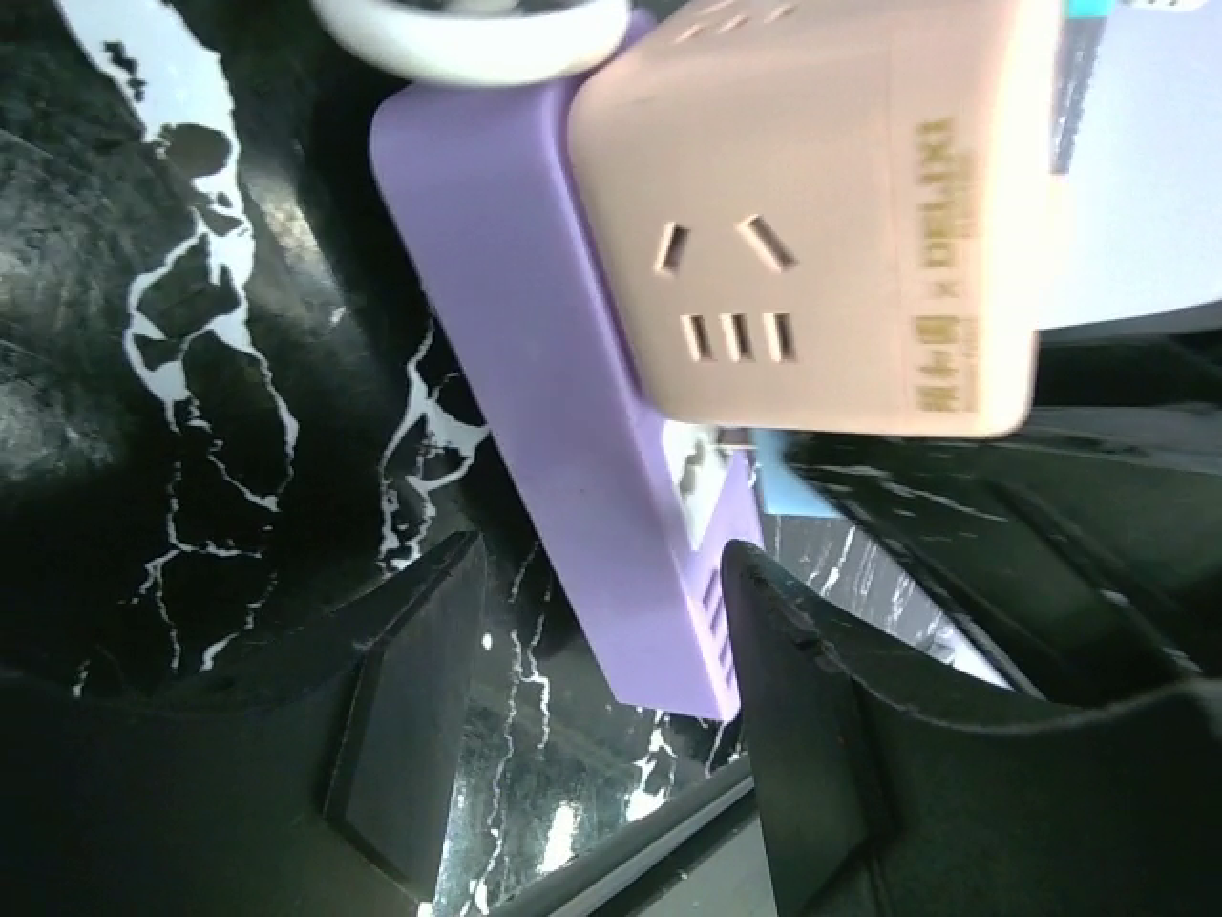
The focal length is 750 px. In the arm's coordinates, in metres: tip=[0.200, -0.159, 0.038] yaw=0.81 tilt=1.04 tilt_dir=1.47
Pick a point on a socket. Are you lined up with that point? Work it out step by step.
Socket: at (825, 234)
Going straight down, the gripper lands at: (558, 546)
Error right in the image: about -0.015 m (as if seen from straight overhead; perspective puts the point's pixel right of the landing spot)
Error up in the image: about 0.063 m
Image right, in the arm's axes = (cos(yaw), sin(yaw)) = (cos(0.81), sin(0.81)) = (0.689, 0.724)
Image up, in the arm's axes = (-sin(yaw), cos(yaw)) = (-0.724, 0.689)
Move = error right * image right + error up * image up = -0.015 * (0.689, 0.724) + 0.063 * (-0.724, 0.689) = (-0.056, 0.033) m
New position = tip + move = (0.200, -0.159) + (-0.056, 0.033) = (0.144, -0.126) m
Distance to move = sqrt((-0.056)^2 + 0.033^2) = 0.065 m
Lined up (within 0.02 m)? 0.065 >= 0.02, so no
